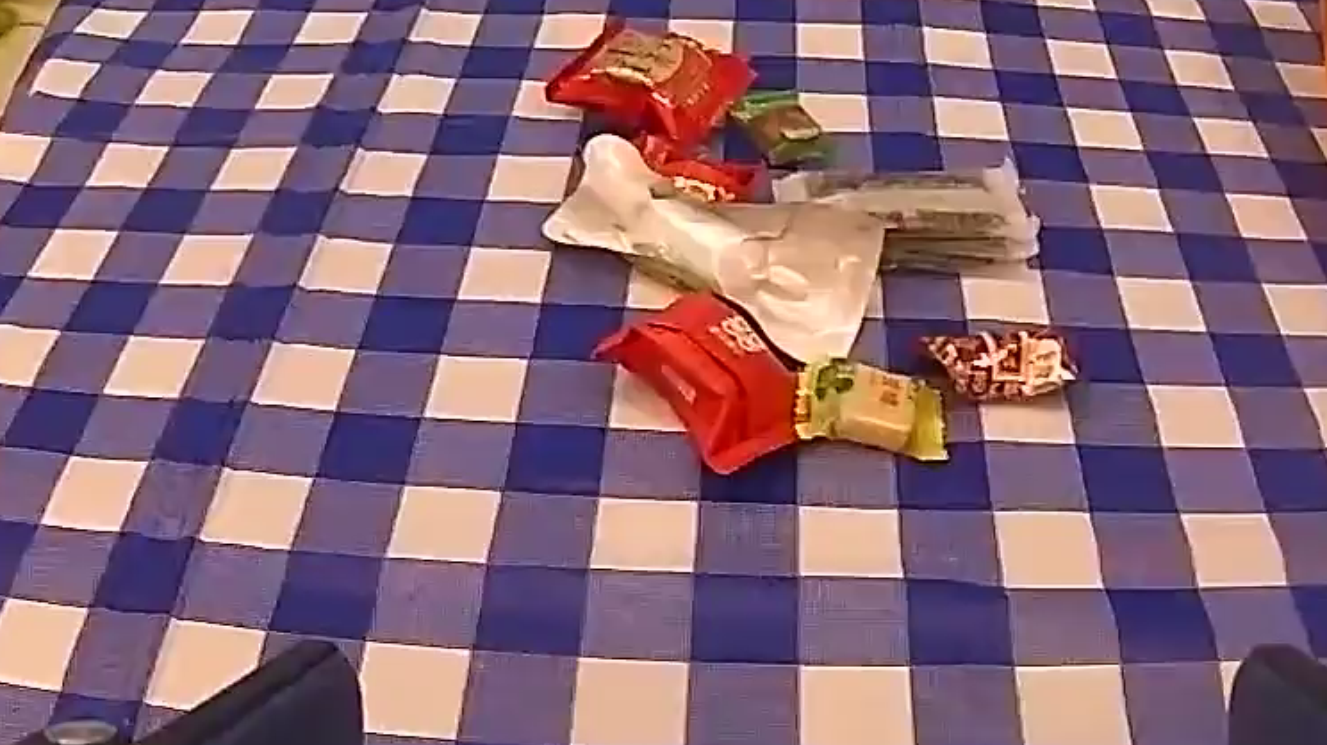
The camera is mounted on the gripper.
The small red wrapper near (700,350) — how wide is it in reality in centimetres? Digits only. 3.4
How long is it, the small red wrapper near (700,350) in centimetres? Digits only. 5.5
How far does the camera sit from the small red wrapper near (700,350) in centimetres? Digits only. 38.3
